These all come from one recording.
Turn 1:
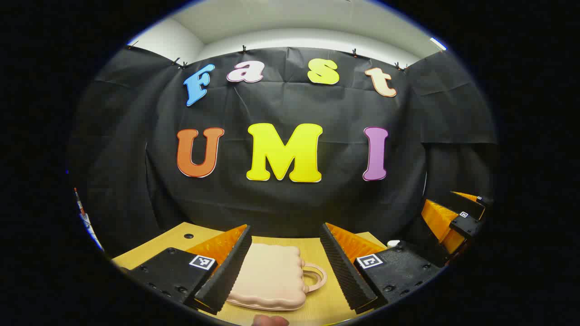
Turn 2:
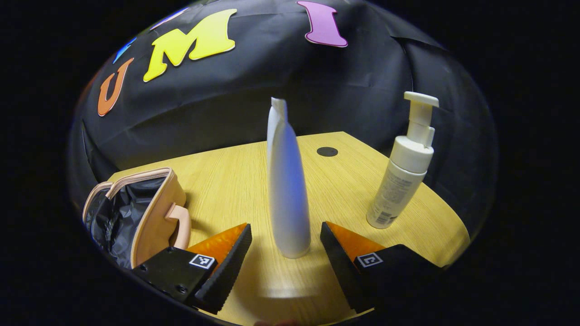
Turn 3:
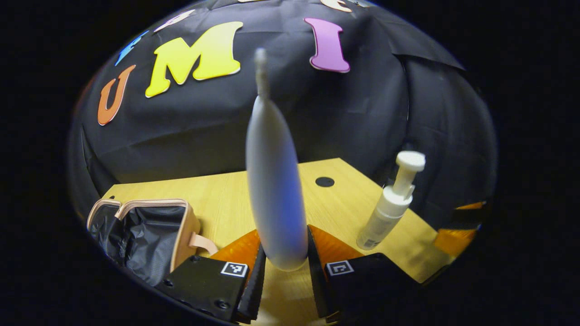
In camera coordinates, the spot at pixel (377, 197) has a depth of 28.6 cm.
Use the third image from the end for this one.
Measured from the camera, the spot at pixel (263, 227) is 62.0 cm away.
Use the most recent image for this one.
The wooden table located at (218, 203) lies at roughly 29.0 cm from the camera.
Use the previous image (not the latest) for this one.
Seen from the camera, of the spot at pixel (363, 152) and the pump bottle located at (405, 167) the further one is the spot at pixel (363, 152).
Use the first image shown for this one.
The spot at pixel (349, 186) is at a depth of 61.0 cm.
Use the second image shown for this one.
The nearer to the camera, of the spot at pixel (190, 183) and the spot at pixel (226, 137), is the spot at pixel (190, 183).
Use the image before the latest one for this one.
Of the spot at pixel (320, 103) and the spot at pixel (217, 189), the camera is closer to the spot at pixel (217, 189).
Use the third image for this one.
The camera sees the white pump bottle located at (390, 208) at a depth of 12.2 cm.
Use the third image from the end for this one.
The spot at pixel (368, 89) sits 61.9 cm from the camera.
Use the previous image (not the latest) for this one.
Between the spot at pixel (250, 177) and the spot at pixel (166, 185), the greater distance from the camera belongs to the spot at pixel (250, 177).
